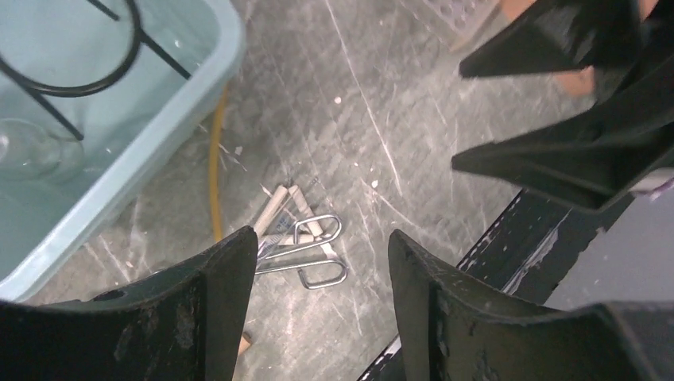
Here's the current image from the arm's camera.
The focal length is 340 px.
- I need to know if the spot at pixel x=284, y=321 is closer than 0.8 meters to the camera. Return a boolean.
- True
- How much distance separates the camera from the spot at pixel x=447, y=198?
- About 38.2 centimeters.
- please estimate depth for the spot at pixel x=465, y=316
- About 6.1 centimeters.
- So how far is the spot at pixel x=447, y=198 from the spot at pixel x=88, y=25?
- About 38.6 centimeters.
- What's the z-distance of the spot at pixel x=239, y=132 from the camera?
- About 33.3 centimeters.
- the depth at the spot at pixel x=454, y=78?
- About 38.3 centimeters.
